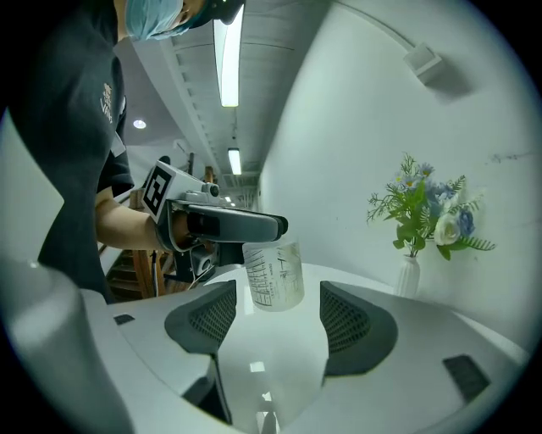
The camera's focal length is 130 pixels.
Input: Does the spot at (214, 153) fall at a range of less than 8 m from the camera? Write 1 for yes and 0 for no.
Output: 1
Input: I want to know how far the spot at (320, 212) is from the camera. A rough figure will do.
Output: 0.7 m
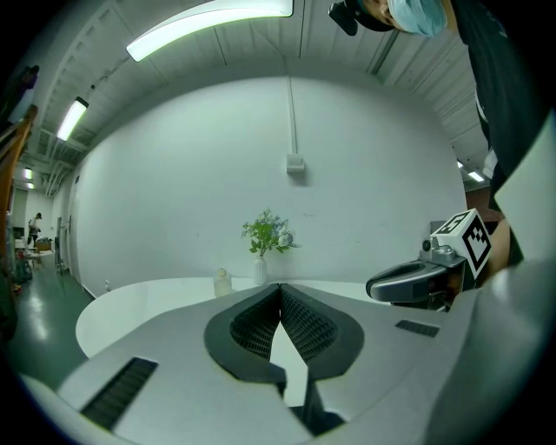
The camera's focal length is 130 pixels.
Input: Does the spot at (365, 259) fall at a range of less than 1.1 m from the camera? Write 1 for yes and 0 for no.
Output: 1
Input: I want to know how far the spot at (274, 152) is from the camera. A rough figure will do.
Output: 0.7 m
